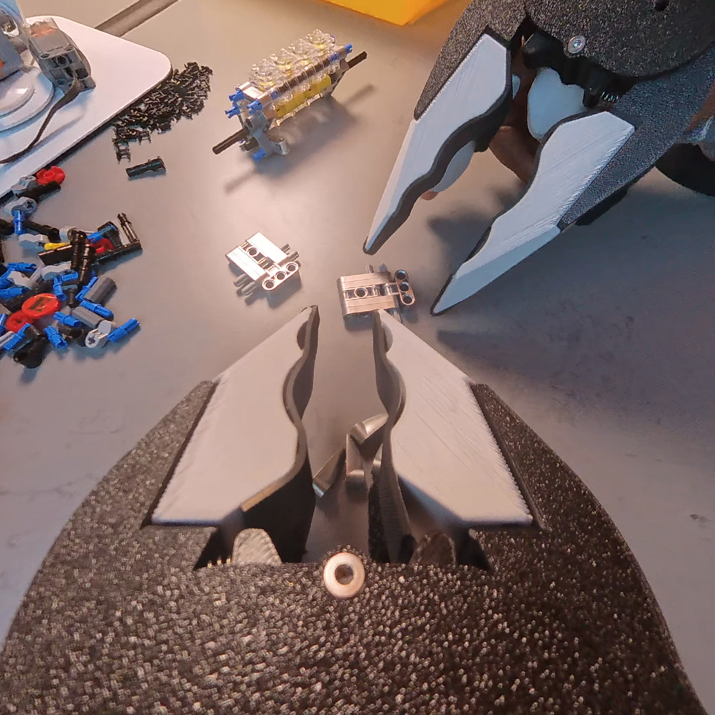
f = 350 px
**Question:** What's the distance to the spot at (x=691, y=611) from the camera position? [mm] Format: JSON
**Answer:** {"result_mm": 141}

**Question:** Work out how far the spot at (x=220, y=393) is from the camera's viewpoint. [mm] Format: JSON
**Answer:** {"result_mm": 91}

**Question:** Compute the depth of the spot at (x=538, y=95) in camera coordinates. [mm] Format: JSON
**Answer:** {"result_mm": 161}

